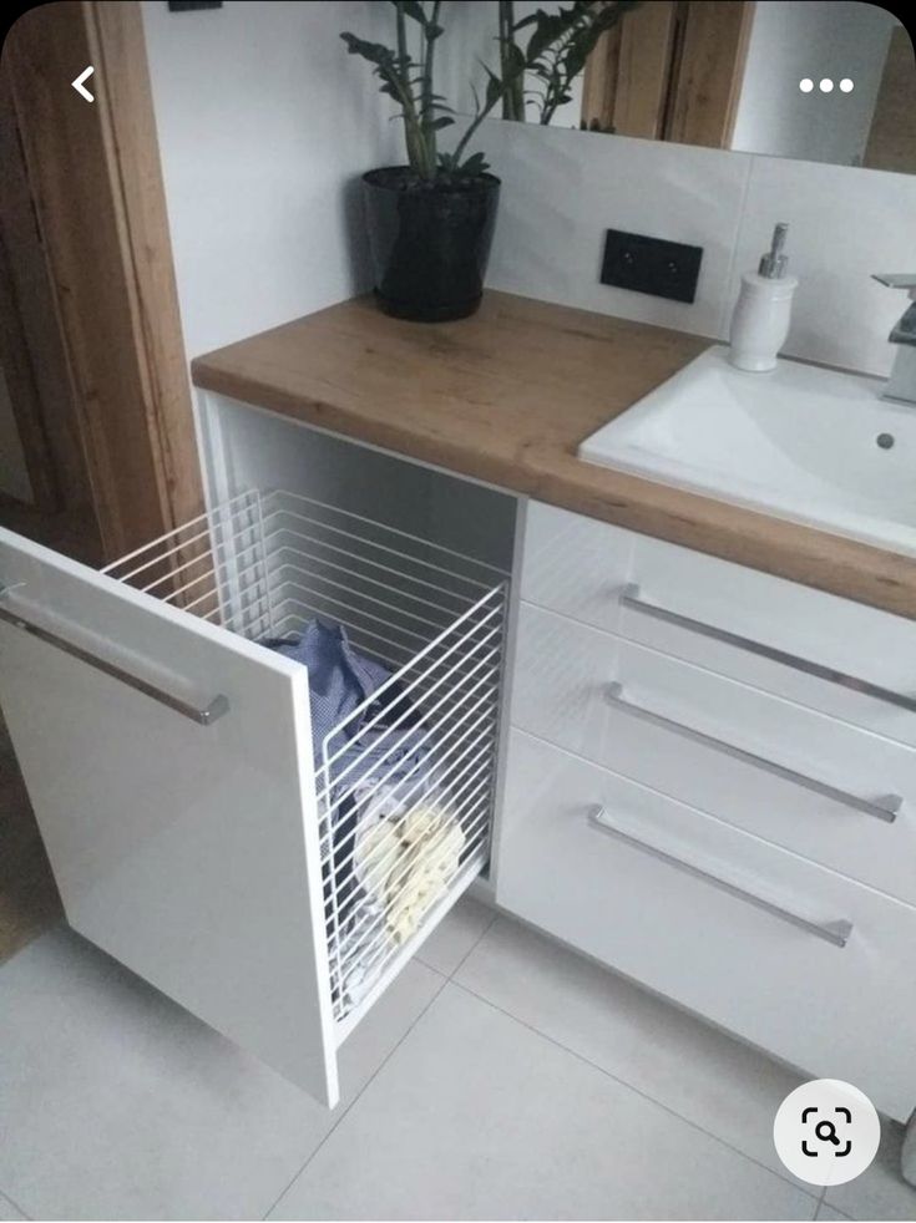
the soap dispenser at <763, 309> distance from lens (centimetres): 171.7
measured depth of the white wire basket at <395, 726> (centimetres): 176.7
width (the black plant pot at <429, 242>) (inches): 8.1
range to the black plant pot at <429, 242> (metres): 1.821
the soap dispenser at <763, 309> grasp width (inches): 2.6
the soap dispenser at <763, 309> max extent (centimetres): 18.5
